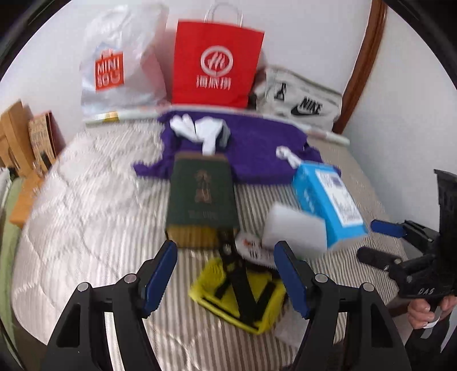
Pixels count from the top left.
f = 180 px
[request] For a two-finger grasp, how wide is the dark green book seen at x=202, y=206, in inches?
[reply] About 3 inches across.
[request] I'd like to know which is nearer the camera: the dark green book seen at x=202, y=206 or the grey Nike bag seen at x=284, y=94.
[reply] It's the dark green book.
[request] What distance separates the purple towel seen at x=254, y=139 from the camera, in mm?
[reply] Approximately 405 millimetres.
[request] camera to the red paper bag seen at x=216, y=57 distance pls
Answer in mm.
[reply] 350 millimetres from the camera.
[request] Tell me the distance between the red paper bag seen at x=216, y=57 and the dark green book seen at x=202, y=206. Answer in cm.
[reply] About 41 centimetres, straight-line.
